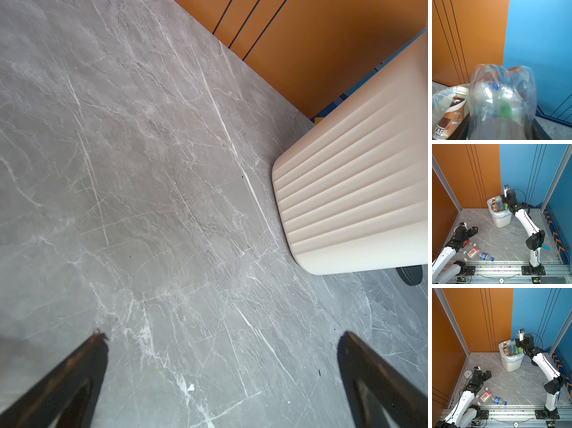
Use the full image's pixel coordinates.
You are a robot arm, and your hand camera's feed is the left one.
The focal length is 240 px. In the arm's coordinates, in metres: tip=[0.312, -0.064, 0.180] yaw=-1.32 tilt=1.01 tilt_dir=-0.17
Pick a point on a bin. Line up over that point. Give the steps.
Bin: pixel (365, 178)
Going straight down, the gripper lands at: (121, 335)
Gap right in the image ≈ 0.201 m
Gap up in the image ≈ 0.147 m
Image right, in the arm's axes = (cos(yaw), sin(yaw)) = (cos(-1.32), sin(-1.32)) = (0.248, -0.969)
Image up, in the arm's axes = (-sin(yaw), cos(yaw)) = (0.969, 0.248)
Move = gap right × image right + gap up × image up = 0.201 × (0.248, -0.969) + 0.147 × (0.969, 0.248) = (0.192, -0.158) m
Target = tip + move = (0.312, -0.064) + (0.192, -0.158) = (0.504, -0.222) m
Distance to move = √(0.192² + (-0.158)²) = 0.249 m
Lined up before the move (within 0.02 m)? 0.249 ≥ 0.02, so no
